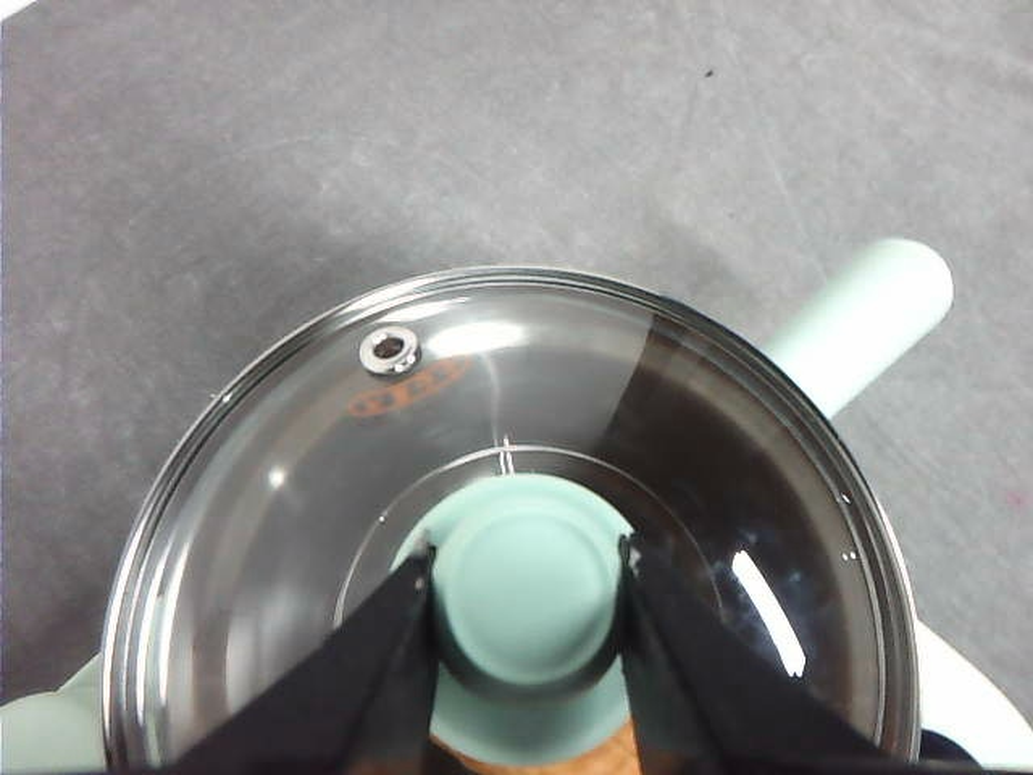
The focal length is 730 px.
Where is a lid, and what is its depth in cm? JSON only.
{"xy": [367, 428], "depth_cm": 18.1}
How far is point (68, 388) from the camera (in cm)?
31.5
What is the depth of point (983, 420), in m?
0.34
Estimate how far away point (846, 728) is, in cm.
7.1
